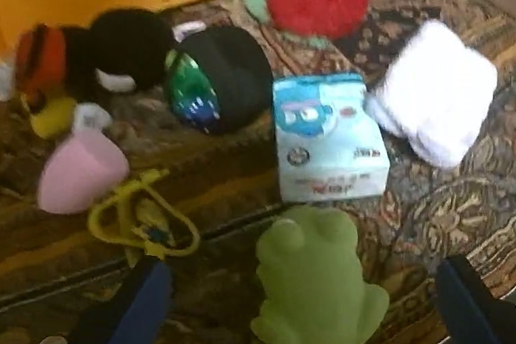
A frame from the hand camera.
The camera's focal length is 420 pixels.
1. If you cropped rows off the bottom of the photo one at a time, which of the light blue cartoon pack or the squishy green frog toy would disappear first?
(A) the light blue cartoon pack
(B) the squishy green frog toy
(B)
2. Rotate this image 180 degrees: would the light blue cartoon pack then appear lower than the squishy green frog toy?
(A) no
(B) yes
(B)
